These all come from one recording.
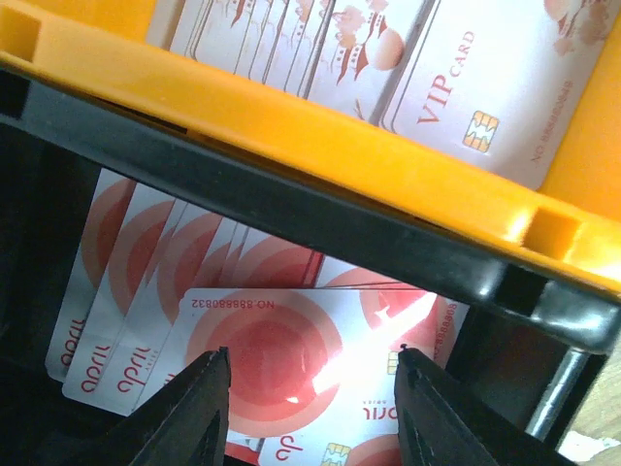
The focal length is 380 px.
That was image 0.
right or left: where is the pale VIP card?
left
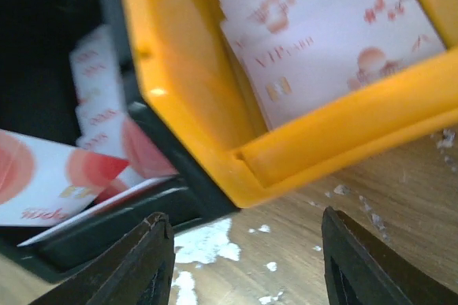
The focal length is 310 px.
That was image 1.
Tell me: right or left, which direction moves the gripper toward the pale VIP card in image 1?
right
